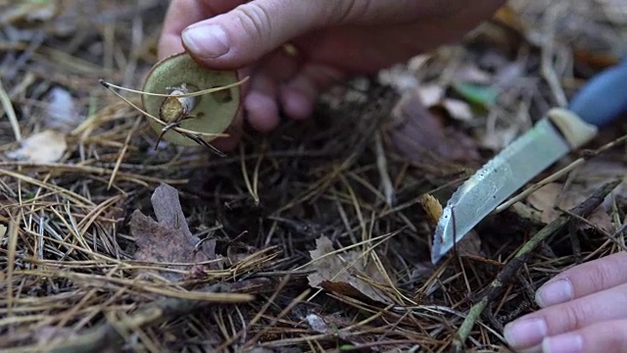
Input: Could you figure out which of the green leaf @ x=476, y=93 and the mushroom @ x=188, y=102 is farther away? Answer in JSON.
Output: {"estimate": "green leaf"}
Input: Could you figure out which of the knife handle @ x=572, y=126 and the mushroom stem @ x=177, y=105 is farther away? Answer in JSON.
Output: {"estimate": "knife handle"}
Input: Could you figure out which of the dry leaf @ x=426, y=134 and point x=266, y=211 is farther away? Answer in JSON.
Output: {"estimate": "dry leaf @ x=426, y=134"}
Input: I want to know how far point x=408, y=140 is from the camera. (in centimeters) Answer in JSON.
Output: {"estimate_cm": 41.4}
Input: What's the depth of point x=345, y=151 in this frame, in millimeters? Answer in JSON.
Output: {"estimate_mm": 397}
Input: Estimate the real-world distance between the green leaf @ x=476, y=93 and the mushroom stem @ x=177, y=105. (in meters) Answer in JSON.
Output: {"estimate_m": 0.190}
